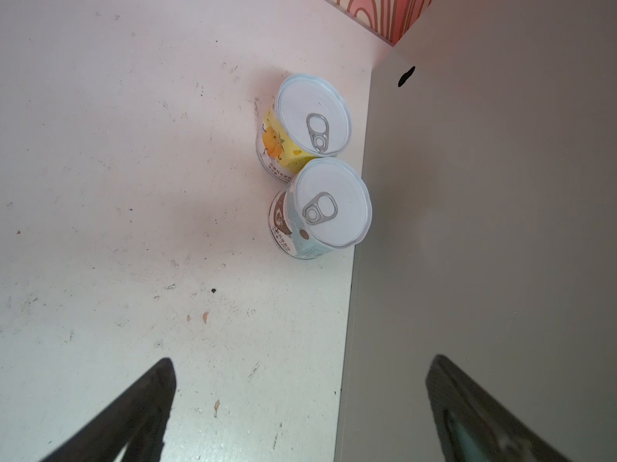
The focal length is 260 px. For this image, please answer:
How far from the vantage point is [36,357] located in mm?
159

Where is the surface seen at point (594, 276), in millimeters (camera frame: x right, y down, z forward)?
(128, 19, 121)

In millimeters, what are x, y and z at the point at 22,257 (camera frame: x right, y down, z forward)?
(-189, 17, 165)

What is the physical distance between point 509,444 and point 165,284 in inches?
8.23

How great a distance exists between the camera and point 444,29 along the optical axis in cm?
25.5

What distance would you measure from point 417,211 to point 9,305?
0.295 m

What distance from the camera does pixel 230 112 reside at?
255 millimetres

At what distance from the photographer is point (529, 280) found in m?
0.142

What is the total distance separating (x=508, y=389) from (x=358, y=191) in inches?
6.01

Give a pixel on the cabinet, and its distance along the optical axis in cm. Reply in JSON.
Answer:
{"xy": [508, 240], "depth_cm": 15.6}

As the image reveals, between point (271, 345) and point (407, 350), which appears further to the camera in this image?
point (271, 345)

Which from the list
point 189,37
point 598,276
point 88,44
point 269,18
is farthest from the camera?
point 269,18

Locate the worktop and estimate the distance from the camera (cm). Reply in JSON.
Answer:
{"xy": [87, 200], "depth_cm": 18.7}

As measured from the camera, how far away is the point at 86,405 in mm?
165

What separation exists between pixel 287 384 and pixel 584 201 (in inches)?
8.91

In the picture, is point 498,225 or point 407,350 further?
point 407,350

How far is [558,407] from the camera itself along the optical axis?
4.74 inches

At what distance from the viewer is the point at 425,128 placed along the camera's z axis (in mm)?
243

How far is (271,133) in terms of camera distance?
231 millimetres
